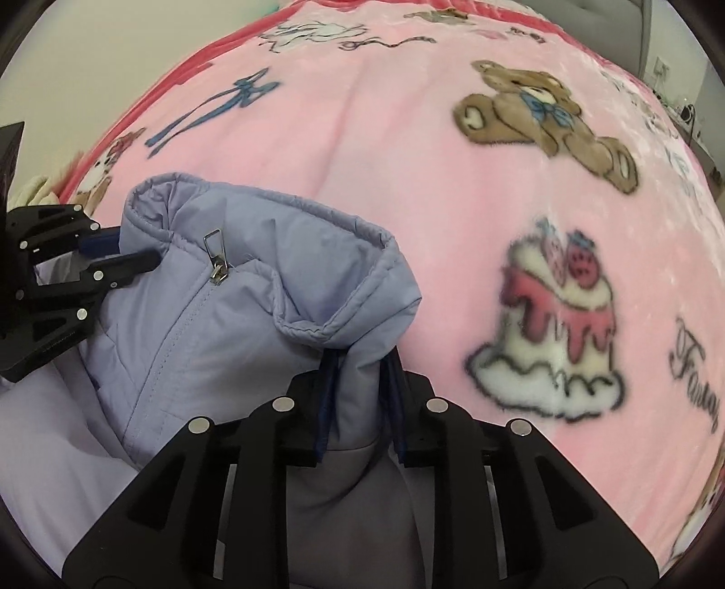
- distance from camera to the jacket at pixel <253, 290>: 12.4 cm
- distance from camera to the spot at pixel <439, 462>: 6.2 cm
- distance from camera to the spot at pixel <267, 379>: 11.1 cm
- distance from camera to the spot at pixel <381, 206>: 14.4 cm
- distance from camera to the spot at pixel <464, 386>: 10.2 cm
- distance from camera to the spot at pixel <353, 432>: 9.6 cm
